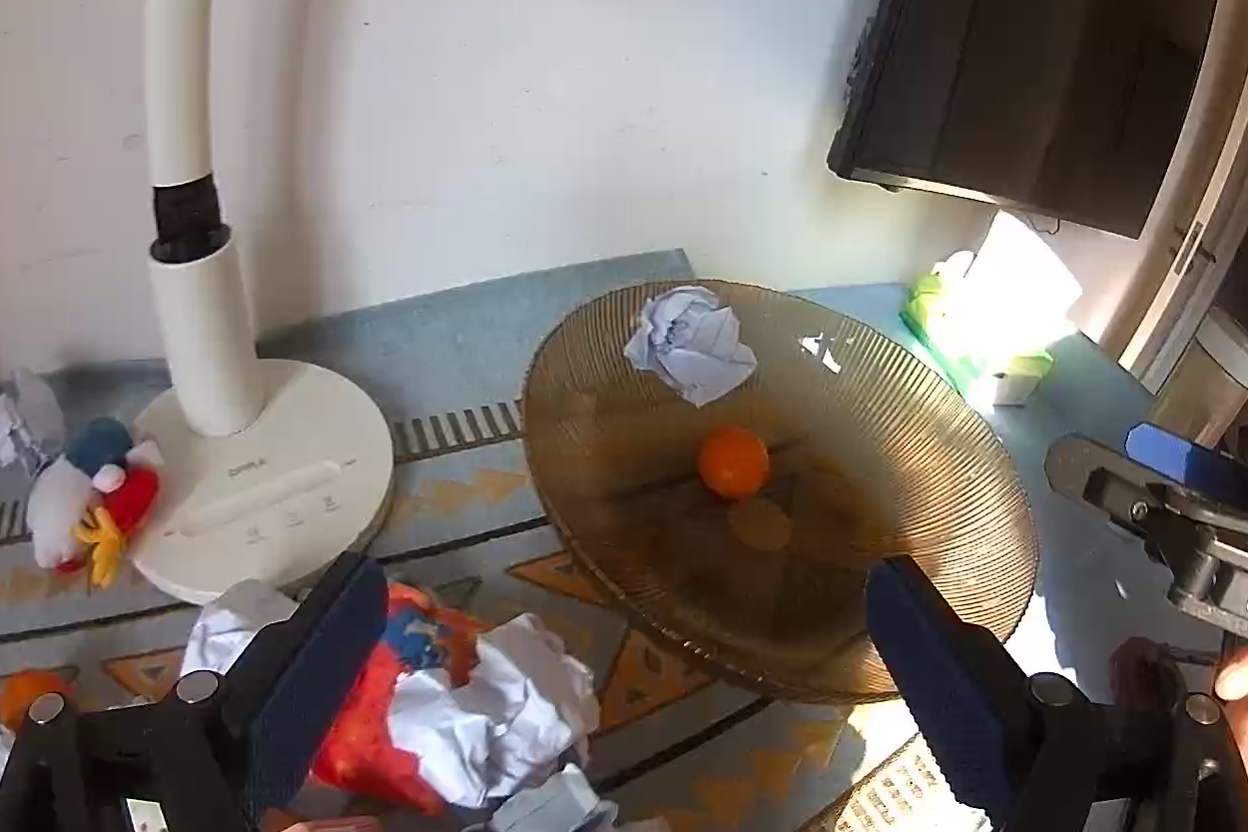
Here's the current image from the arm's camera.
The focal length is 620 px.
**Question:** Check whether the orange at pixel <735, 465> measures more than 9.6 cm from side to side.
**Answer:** Nope

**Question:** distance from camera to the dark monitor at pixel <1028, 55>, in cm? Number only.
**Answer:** 35.3

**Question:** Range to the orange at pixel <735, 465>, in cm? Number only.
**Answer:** 32.1

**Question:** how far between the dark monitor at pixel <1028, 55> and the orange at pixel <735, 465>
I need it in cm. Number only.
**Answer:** 40.3

